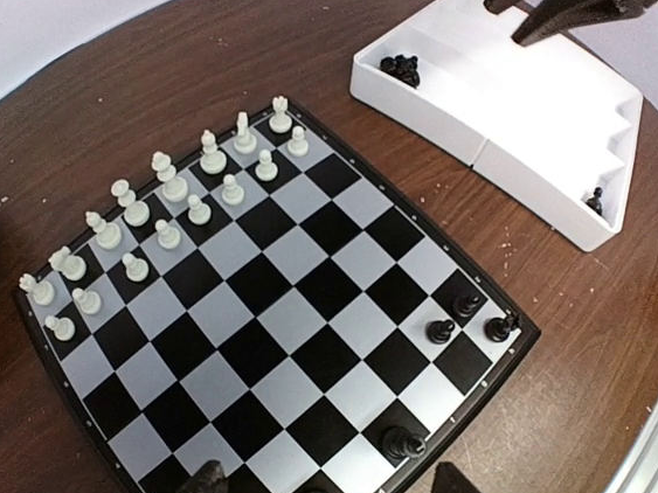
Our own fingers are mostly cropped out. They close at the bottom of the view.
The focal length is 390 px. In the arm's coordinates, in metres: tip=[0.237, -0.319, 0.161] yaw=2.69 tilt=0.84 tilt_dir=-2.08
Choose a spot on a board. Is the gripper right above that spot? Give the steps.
Board: at (270, 348)
Spot straight below the gripper: (315, 460)
Offset right in the picture ≈ -0.028 m
Offset up in the picture ≈ 0.067 m
Picture right, in the arm's axes = (cos(yaw), sin(yaw)) = (cos(2.69), sin(2.69)) = (-0.900, 0.436)
Picture up, in the arm's axes = (-sin(yaw), cos(yaw)) = (-0.436, -0.900)
Move = offset right × picture right + offset up × picture up = -0.028 × (-0.900, 0.436) + 0.067 × (-0.436, -0.900) = (-0.004, -0.073) m
Target = tip + move = (0.237, -0.319) + (-0.004, -0.073) = (0.233, -0.392) m
Length of the move = √((-0.004)² + (-0.073)²) = 0.073 m
Lined up (within 0.02 m)? 0.073 ≥ 0.02, so no
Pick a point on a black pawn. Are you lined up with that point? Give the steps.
Black pawn: at (438, 331)
Spot straight below the gripper: (315, 460)
Offset right in the picture ≈ 0.076 m
Offset up in the picture ≈ 0.077 m
Picture right, in the arm's axes = (cos(yaw), sin(yaw)) = (cos(2.69), sin(2.69)) = (-0.900, 0.436)
Picture up, in the arm's axes = (-sin(yaw), cos(yaw)) = (-0.436, -0.900)
Move = offset right × picture right + offset up × picture up = 0.076 × (-0.900, 0.436) + 0.077 × (-0.436, -0.900) = (-0.102, -0.036) m
Target = tip + move = (0.237, -0.319) + (-0.102, -0.036) = (0.135, -0.355) m
Length of the move = √((-0.102)² + (-0.036)²) = 0.108 m
Lined up (within 0.02 m)? 0.108 ≥ 0.02, so no
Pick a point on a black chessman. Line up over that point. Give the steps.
Black chessman: at (400, 445)
Spot straight below the gripper: (315, 460)
Offset right in the picture ≈ 0.050 m
Offset up in the picture ≈ 0.007 m
Picture right, in the arm's axes = (cos(yaw), sin(yaw)) = (cos(2.69), sin(2.69)) = (-0.900, 0.436)
Picture up, in the arm's axes = (-sin(yaw), cos(yaw)) = (-0.436, -0.900)
Move = offset right × picture right + offset up × picture up = 0.050 × (-0.900, 0.436) + 0.007 × (-0.436, -0.900) = (-0.048, 0.015) m
Target = tip + move = (0.237, -0.319) + (-0.048, 0.015) = (0.189, -0.304) m
Length of the move = √((-0.048)² + 0.015²) = 0.050 m
Lined up before moving (within 0.02 m)? 0.050 ≥ 0.02, so no
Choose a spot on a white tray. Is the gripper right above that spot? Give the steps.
White tray: at (542, 120)
Spot straight below the gripper: (315, 460)
Offset right in the picture ≈ 0.223 m
Offset up in the picture ≈ 0.290 m
Picture right, in the arm's axes = (cos(yaw), sin(yaw)) = (cos(2.69), sin(2.69)) = (-0.900, 0.436)
Picture up, in the arm's axes = (-sin(yaw), cos(yaw)) = (-0.436, -0.900)
Move = offset right × picture right + offset up × picture up = 0.223 × (-0.900, 0.436) + 0.290 × (-0.436, -0.900) = (-0.327, -0.164) m
Target = tip + move = (0.237, -0.319) + (-0.327, -0.164) = (-0.090, -0.483) m
Length of the move = √((-0.327)² + (-0.164)²) = 0.366 m
Lined up (within 0.02 m)? 0.366 ≥ 0.02, so no
